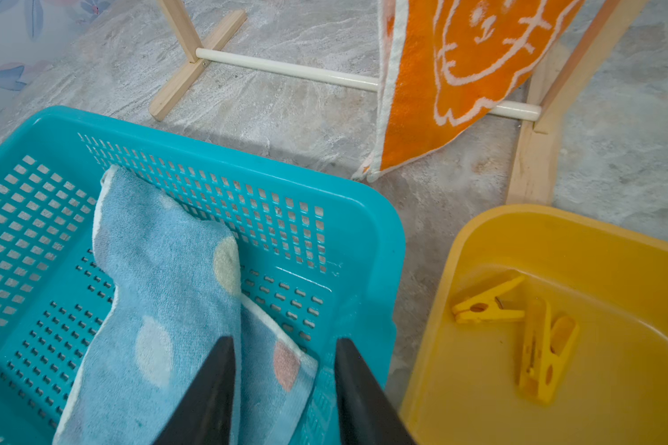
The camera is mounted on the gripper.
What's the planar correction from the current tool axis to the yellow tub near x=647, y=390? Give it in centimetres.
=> 21.4 cm to the right, 9.8 cm down
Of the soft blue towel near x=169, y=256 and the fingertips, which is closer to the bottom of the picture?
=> the fingertips
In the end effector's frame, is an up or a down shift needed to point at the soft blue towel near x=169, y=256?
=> down
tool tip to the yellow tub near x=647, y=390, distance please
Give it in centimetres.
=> 24.1 cm
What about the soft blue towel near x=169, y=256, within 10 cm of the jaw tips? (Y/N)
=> N
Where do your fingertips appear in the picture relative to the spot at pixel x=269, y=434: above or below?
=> above
